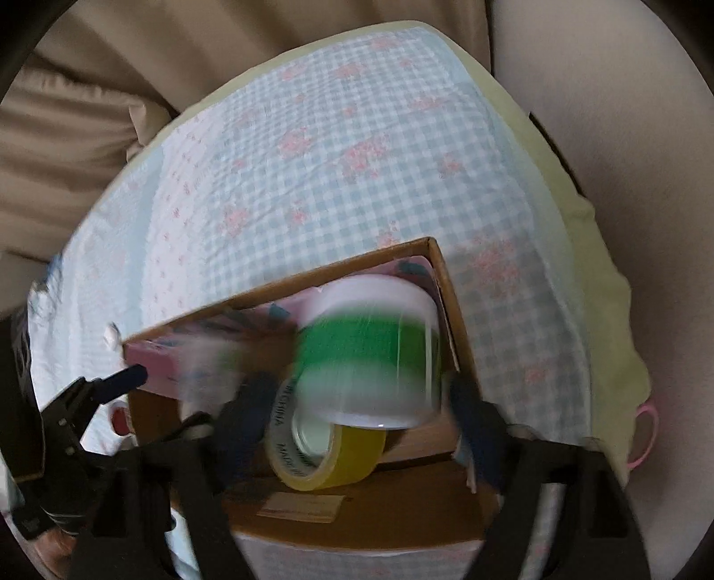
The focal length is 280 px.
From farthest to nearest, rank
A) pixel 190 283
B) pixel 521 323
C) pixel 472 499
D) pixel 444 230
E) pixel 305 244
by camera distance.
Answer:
pixel 190 283
pixel 305 244
pixel 444 230
pixel 521 323
pixel 472 499

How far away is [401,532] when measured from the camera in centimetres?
11.7

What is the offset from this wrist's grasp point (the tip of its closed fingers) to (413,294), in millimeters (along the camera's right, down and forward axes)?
(28, -42, 9)

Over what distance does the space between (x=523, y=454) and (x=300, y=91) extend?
1.490 feet

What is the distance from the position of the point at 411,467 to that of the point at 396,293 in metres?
0.150

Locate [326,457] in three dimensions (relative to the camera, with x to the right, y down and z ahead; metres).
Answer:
(-0.021, 0.106, 0.168)

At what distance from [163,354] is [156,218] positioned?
274 millimetres

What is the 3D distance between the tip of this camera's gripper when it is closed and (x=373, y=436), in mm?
78

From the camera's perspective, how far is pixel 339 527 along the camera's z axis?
13.3 cm

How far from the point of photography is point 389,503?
15.0 centimetres

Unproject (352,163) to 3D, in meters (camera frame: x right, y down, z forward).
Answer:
(-0.004, -0.147, 0.258)

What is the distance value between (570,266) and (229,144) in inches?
18.05

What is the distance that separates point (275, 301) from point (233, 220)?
0.198m

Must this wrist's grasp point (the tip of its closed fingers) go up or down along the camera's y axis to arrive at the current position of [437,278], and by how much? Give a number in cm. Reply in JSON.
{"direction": "up", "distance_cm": 4.9}

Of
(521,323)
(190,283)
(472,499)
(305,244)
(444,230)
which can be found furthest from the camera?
(190,283)

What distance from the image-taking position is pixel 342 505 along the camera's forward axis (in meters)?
0.158

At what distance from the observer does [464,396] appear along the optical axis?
9.5cm

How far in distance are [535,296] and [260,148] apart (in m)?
0.361

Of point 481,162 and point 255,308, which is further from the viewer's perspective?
point 481,162

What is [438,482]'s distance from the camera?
0.524ft

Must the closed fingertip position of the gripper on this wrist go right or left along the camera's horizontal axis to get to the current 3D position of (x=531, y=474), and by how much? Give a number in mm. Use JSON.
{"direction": "right", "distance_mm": 46}

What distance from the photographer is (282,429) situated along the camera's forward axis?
0.652 feet

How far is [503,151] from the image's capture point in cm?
20.9

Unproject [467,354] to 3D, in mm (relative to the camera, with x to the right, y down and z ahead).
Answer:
(50, 22, 114)

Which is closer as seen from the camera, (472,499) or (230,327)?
(472,499)

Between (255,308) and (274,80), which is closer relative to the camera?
(255,308)

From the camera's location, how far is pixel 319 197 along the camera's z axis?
0.264m
